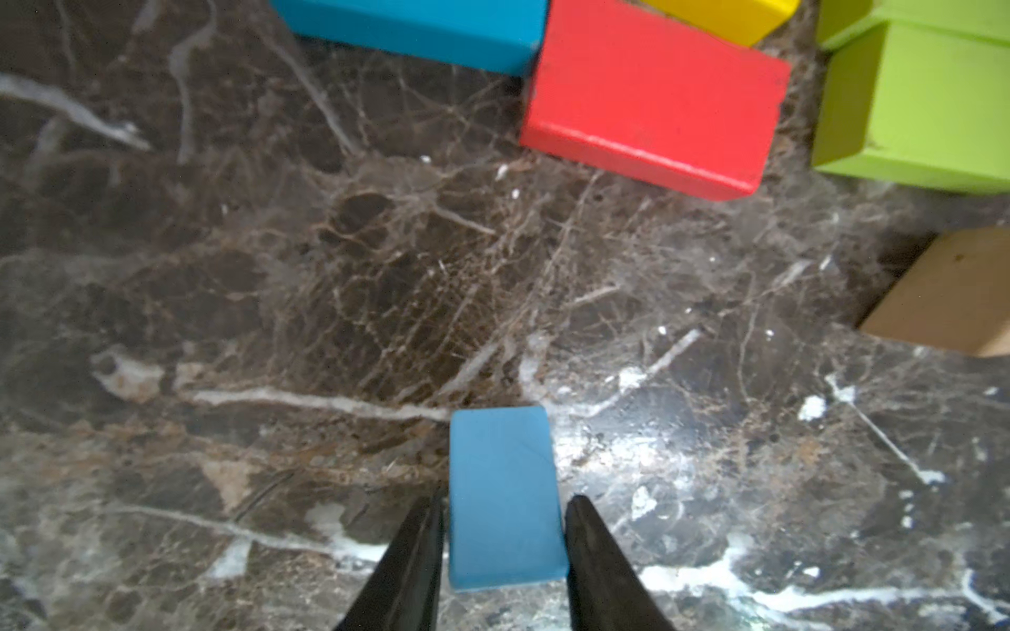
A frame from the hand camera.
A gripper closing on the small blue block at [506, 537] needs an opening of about 2.7 cm.
